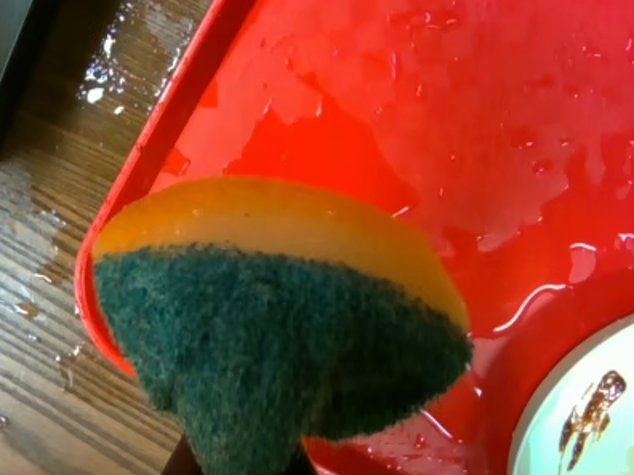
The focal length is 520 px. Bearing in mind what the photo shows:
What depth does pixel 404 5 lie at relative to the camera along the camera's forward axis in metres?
0.234

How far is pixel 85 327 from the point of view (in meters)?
0.240

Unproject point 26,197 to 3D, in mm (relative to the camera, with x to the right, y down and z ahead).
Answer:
(-134, -19, 225)

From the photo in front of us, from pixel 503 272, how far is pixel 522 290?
14 millimetres

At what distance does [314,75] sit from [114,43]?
0.290ft

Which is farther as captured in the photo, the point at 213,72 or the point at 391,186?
the point at 391,186

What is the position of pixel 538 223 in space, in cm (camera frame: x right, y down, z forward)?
(10.4, -0.7, 26.4)

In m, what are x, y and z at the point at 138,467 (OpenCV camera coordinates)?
(-0.094, 0.122, 0.260)

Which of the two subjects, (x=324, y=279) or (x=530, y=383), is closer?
(x=324, y=279)

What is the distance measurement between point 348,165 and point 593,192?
118 mm

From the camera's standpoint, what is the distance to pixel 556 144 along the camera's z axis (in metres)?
0.257

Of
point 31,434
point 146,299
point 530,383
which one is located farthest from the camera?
point 530,383

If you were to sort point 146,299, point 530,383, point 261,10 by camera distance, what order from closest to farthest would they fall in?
point 146,299, point 261,10, point 530,383

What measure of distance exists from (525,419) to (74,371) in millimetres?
232

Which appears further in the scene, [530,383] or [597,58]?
[530,383]

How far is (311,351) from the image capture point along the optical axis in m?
0.070

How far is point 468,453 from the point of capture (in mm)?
285

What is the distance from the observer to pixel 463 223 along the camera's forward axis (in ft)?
0.847

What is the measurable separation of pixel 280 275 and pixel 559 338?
0.247 m

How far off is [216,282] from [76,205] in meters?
0.189

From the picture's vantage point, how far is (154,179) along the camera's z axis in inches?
9.08

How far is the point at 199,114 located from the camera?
22.9 cm

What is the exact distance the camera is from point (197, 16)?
0.222 metres
